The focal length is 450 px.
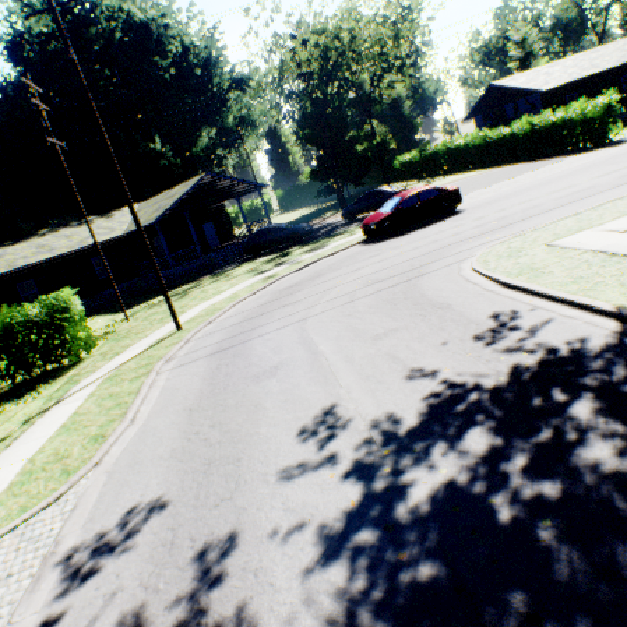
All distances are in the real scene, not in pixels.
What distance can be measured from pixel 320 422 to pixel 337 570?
2.76 meters

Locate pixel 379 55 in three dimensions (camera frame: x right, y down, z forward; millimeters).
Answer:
(7549, -30072, 49606)

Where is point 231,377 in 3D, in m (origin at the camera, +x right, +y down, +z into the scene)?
(-1.91, 1.41, 10.28)

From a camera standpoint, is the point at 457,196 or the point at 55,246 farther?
the point at 55,246

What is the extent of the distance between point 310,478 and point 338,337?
15.9 feet

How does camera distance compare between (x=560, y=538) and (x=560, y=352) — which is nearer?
(x=560, y=538)

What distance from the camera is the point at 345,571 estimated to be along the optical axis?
452 centimetres

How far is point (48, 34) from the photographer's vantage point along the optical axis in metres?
35.8

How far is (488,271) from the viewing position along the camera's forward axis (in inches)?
445

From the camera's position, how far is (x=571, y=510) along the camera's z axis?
14.5ft

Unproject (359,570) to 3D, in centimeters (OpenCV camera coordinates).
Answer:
(41, 238, 449)

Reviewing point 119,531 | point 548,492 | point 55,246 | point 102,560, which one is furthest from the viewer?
point 55,246

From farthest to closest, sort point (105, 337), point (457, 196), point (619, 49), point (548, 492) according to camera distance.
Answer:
point (619, 49) > point (457, 196) > point (105, 337) > point (548, 492)

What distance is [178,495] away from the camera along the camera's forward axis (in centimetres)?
653

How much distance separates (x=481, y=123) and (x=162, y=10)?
35.1 m

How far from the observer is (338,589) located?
4.36m

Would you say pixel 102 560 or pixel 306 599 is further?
pixel 102 560

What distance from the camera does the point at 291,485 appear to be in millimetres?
5977

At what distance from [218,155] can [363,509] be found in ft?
235

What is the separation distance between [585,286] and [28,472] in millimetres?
11108

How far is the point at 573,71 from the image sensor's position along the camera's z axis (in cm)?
3598

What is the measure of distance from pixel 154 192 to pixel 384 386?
46.7 meters

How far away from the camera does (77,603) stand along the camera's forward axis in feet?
16.8
